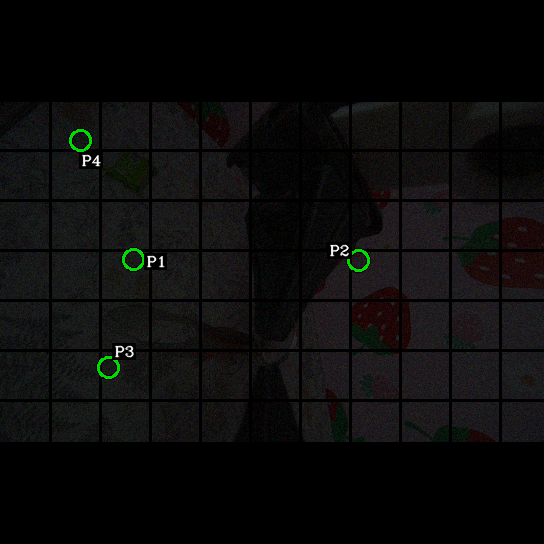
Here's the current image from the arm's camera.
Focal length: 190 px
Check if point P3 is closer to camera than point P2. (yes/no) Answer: yes
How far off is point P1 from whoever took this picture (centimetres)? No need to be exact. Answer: roughly 27 cm
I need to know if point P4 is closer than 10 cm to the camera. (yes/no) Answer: no
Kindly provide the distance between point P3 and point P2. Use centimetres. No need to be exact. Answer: roughly 69 cm
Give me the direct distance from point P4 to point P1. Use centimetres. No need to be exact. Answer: roughly 18 cm
